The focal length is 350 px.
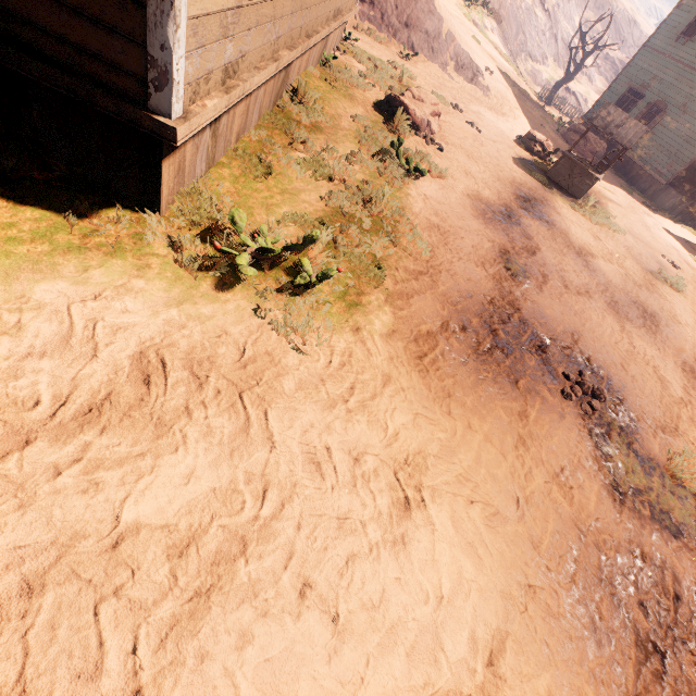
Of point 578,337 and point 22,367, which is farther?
point 578,337

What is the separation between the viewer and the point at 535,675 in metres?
2.36

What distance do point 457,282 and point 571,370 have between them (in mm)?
2053

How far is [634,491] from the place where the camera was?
396 cm

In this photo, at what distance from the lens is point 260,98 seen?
521cm

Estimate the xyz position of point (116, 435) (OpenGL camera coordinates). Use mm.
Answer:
(-1464, -555, -2205)

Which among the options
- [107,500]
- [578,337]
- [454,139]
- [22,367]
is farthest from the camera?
[454,139]

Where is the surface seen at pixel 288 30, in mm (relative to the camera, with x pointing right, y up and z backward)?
(-825, 4412, -4844)

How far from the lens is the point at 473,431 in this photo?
11.4 feet

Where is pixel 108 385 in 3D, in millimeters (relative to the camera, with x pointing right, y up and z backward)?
(-1627, -255, -2361)

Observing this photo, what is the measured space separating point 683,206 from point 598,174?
11.0m

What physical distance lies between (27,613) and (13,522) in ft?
1.44

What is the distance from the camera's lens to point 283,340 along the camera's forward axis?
3.18 m

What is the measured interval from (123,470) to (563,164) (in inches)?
573

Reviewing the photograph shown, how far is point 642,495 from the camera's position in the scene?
3.97 metres

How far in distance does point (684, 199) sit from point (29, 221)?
2576cm

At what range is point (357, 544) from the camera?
7.89 feet

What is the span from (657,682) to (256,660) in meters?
3.16

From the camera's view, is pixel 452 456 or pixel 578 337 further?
pixel 578 337

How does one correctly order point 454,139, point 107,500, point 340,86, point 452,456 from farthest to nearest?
1. point 454,139
2. point 340,86
3. point 452,456
4. point 107,500

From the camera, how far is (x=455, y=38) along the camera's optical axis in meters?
15.8

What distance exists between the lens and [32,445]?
2.00m

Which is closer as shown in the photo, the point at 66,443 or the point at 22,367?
the point at 66,443
